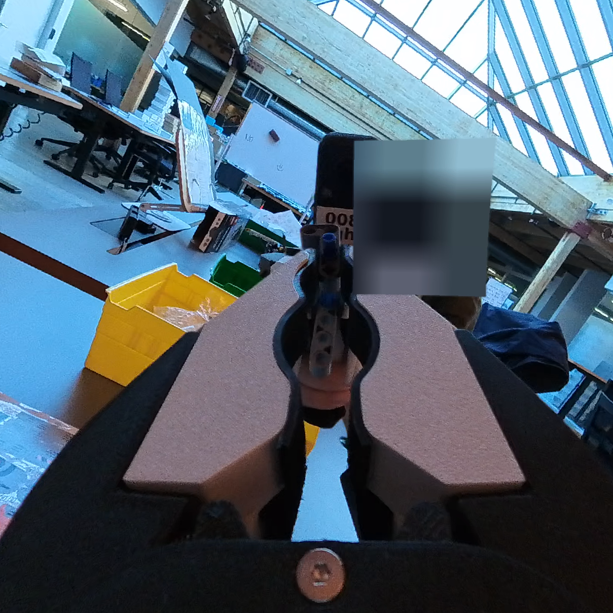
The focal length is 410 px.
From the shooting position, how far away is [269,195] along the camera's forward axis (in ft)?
12.925

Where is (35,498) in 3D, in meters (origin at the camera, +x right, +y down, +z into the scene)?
(-0.041, 0.029, 0.067)

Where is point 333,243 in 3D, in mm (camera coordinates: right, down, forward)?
(10, -22, 134)

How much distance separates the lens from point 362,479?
0.075 metres

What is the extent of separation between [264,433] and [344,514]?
1.591 ft

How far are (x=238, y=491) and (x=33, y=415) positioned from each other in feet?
1.357

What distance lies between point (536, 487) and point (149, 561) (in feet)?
0.184

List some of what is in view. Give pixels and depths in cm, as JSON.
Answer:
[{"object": "yellow bin", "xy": [157, 320], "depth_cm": 46.6}, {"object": "small grey beam", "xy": [322, 335], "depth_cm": 14.2}, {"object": "green bin", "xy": [236, 273], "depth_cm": 93.7}, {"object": "blue pin", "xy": [327, 245], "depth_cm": 13.5}]

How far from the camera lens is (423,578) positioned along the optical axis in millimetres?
50

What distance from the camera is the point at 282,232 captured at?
1.687 metres

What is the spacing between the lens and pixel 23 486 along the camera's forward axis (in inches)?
13.16

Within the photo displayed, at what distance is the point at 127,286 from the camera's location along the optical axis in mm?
507

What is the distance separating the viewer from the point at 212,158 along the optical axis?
1.436 metres

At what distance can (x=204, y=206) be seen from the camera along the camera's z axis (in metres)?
1.316
